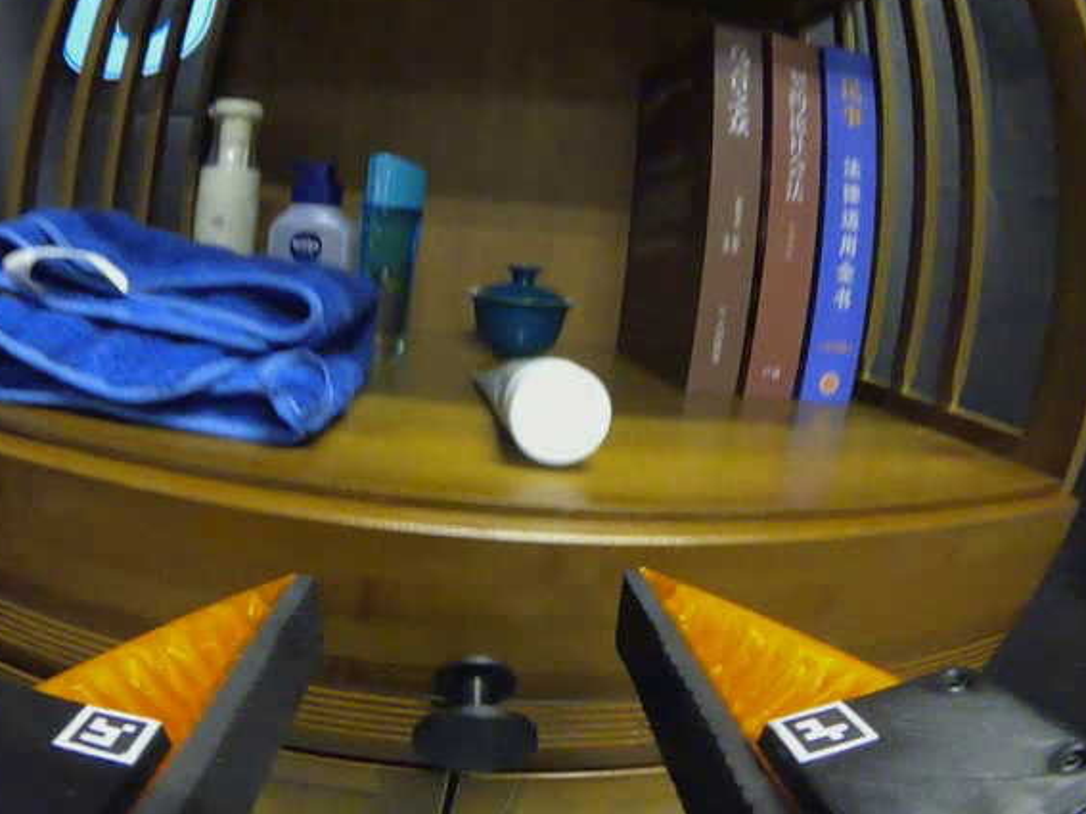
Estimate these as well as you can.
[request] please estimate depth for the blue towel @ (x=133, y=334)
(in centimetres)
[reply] That's 20.5 cm.
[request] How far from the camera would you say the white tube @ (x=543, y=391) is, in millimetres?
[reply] I'd estimate 218 mm.
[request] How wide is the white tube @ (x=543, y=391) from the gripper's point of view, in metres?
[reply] I'd put it at 0.038 m.
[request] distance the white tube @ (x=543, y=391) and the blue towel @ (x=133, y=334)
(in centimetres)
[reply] Roughly 15.1 cm.
